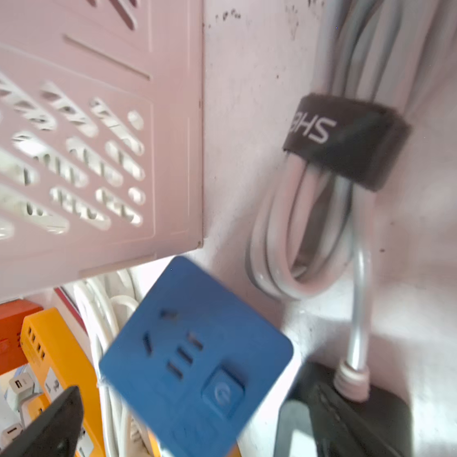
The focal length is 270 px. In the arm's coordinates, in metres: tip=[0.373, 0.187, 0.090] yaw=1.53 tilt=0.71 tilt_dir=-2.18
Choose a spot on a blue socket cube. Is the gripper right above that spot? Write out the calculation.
Blue socket cube: at (194, 359)
Going straight down, the gripper lands at: (241, 361)
Gap right in the image ≈ -0.019 m
Gap up in the image ≈ -0.001 m
Image right, in the arm's axes = (cos(yaw), sin(yaw)) = (cos(1.53), sin(1.53)) = (0.041, 0.999)
Image up, in the arm's axes = (-sin(yaw), cos(yaw)) = (-0.999, 0.041)
Move = gap right × image right + gap up × image up = -0.019 × (0.041, 0.999) + (-0.001) × (-0.999, 0.041) = (0.000, -0.019) m
Target = tip + move = (0.373, 0.187) + (0.000, -0.019) = (0.373, 0.168) m
Length of the move = √(0.000² + (-0.019)²) = 0.019 m
Lined up (within 0.02 m)? 0.019 < 0.02, so yes
